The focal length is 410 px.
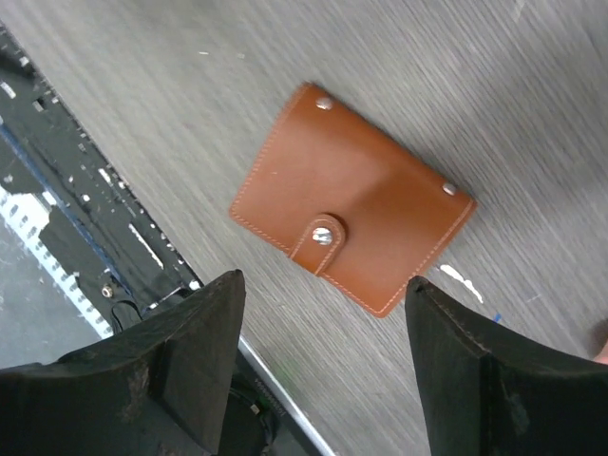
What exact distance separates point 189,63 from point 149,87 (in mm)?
33

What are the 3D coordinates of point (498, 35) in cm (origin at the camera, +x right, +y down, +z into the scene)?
(8.3, -8.2, 17.0)

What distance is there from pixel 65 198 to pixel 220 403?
25.7cm

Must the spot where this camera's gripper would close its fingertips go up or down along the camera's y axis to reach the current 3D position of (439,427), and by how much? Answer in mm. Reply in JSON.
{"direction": "down", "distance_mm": 30}

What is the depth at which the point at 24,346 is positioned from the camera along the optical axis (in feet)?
1.315

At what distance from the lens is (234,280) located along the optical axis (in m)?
0.135

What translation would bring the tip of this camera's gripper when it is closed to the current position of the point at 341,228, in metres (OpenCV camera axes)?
(0.012, -0.020, 0.060)

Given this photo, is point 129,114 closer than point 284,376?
Yes

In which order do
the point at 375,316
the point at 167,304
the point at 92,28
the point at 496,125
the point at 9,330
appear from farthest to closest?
the point at 9,330 > the point at 167,304 > the point at 92,28 > the point at 375,316 > the point at 496,125

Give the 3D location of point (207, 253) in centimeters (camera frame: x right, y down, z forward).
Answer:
(-6.3, 1.7, 27.7)

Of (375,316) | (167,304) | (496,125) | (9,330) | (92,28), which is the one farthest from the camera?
(9,330)

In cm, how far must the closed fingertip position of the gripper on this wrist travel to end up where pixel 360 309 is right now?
10.3

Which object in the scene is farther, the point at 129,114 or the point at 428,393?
the point at 129,114

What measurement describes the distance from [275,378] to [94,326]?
0.535 feet

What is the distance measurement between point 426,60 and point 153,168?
179mm

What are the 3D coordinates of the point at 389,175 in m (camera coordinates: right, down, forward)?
(0.041, -0.025, 0.196)

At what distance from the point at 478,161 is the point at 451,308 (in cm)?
11.1

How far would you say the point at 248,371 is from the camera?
0.296 meters

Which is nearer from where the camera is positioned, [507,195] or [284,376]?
[507,195]

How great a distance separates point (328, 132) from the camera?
20.0cm

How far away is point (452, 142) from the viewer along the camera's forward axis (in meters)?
0.192

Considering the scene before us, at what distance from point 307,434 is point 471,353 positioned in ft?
0.844

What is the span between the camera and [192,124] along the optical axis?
0.248m

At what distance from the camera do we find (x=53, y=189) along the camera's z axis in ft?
1.032

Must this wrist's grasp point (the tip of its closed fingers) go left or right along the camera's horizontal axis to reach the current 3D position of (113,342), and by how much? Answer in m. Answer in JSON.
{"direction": "left", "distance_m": 0.047}

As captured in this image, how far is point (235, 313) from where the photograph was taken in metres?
0.136

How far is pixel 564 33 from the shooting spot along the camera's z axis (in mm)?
160
